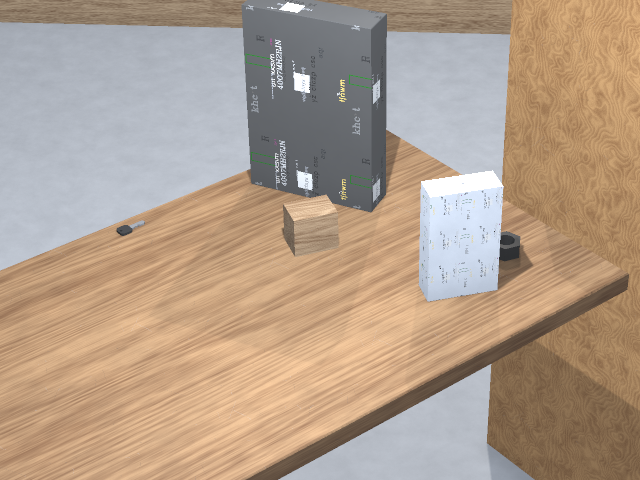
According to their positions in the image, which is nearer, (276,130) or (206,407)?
(206,407)

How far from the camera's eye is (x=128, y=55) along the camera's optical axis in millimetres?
4421

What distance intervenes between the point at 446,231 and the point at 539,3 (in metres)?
0.662

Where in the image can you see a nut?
(509,246)

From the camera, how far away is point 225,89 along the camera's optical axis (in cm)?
422.7

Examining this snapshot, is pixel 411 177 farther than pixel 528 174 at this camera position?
No

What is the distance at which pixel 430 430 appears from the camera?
298.1 centimetres

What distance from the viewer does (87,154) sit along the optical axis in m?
3.934

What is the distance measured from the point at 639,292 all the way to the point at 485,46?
212.2 centimetres

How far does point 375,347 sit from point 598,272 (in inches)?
13.35

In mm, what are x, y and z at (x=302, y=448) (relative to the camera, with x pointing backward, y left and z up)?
(-1668, 20, -239)

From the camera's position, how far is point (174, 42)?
14.725 feet

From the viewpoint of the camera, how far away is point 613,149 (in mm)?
2336

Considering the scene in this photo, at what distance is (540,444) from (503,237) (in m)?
0.918

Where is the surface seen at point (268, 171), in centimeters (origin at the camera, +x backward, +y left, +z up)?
(-211.9, 7.5, 10.0)

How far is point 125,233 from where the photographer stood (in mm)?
2038

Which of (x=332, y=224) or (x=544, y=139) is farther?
(x=544, y=139)

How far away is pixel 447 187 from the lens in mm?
1821
